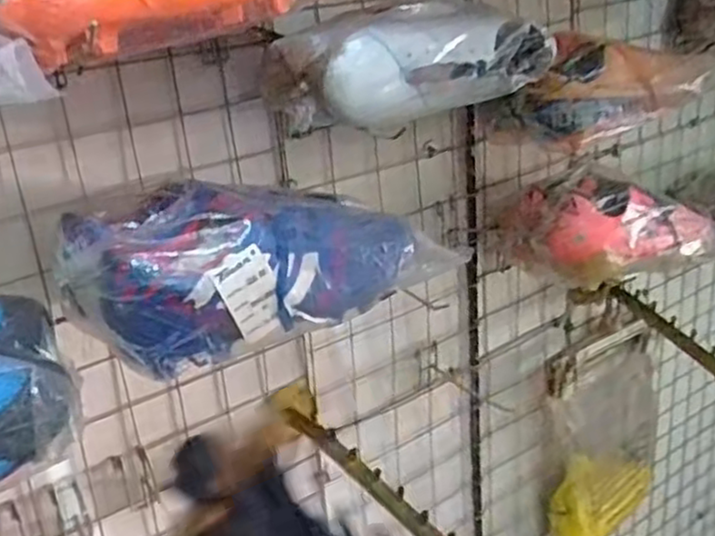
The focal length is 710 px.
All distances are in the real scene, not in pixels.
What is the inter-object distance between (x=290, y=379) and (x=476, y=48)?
0.392 meters

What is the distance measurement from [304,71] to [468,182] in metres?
0.355

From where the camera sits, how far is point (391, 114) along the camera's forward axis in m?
0.572

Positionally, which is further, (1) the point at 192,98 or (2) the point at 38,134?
(1) the point at 192,98

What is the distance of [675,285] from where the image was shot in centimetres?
124.6

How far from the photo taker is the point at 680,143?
111.8 cm

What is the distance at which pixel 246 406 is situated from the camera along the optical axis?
757 mm

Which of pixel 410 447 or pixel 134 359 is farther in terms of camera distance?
pixel 410 447

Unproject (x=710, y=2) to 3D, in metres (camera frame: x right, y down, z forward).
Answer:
(0.449, -0.340, 0.936)

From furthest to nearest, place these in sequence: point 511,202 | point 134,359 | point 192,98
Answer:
point 511,202, point 192,98, point 134,359

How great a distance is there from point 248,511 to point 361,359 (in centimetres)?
41.4

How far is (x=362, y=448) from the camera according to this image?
2.848 feet

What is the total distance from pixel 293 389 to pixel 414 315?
173 millimetres

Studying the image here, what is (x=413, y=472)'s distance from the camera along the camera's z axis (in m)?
0.933

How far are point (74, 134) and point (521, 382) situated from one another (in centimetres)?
69.9

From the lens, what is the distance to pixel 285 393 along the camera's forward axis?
0.778m

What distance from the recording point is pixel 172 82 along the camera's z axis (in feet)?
1.981

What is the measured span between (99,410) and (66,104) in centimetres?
28.4

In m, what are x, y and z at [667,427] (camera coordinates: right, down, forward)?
(0.552, 0.284, 1.352)

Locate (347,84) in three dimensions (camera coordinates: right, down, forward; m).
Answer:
(-0.008, -0.140, 0.542)

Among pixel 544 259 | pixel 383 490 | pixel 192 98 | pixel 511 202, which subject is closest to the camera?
pixel 192 98

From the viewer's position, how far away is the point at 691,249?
2.755 feet

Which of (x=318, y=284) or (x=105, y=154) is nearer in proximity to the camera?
(x=318, y=284)
